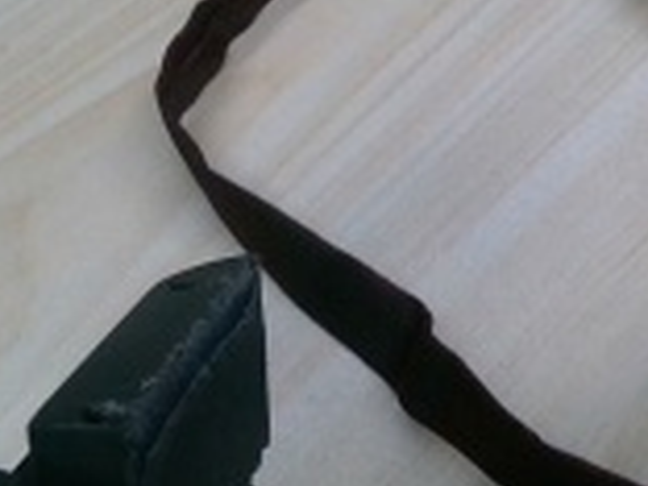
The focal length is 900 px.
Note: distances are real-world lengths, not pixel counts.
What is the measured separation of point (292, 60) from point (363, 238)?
43 millimetres

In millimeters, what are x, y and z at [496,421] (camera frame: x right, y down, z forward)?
(27, 28, 140)

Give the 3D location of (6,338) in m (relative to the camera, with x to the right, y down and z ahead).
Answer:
(-0.054, 0.017, 0.165)

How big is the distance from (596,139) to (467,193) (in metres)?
0.027

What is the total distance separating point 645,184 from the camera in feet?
0.519

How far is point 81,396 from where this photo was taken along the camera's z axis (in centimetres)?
7.4

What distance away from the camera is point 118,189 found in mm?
176

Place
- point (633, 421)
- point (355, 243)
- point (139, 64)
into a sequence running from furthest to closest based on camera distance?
1. point (139, 64)
2. point (355, 243)
3. point (633, 421)

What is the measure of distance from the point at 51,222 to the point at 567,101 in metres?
0.098

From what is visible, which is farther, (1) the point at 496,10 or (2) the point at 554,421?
(1) the point at 496,10

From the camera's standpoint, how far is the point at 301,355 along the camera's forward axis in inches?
6.08

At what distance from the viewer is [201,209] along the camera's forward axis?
17.1 cm

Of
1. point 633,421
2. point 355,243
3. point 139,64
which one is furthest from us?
point 139,64

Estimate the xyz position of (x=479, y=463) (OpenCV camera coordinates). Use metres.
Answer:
(0.025, 0.035, 0.140)

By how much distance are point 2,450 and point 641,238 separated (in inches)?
4.45

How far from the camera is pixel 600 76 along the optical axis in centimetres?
17.0

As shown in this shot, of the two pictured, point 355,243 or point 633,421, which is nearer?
point 633,421

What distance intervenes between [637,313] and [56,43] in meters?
0.128

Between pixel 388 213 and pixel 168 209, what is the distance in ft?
0.133

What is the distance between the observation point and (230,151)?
0.176 m

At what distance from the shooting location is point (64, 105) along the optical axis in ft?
0.612

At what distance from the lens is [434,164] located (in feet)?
0.549
